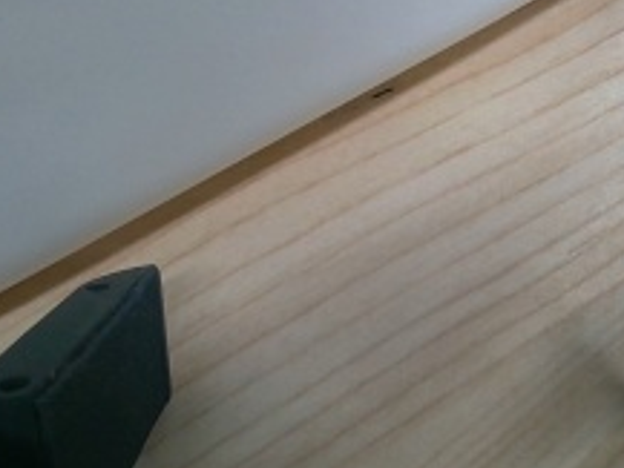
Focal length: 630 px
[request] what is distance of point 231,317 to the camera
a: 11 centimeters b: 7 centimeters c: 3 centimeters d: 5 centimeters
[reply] a
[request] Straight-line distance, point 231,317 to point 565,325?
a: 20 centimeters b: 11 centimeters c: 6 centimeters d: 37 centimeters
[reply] c
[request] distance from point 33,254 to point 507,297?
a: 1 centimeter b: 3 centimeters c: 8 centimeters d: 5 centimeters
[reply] c
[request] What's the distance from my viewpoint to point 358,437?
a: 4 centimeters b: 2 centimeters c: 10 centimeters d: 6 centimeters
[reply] c
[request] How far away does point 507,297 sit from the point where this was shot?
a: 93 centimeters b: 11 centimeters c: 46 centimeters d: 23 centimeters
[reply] b
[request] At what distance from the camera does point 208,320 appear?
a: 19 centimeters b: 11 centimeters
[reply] b
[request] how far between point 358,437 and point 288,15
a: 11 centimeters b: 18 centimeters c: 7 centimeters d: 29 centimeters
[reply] c
